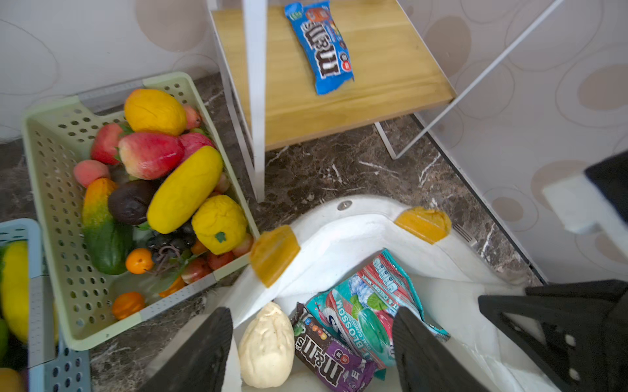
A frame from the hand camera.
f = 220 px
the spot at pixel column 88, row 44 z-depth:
0.326 m
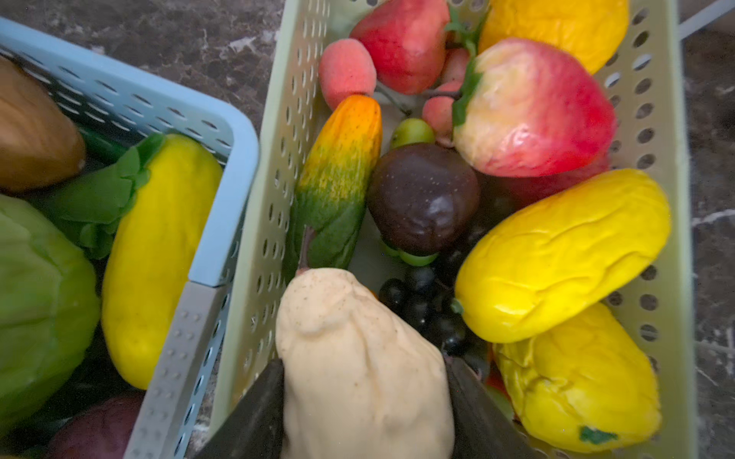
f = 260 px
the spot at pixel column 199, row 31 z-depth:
0.192 m
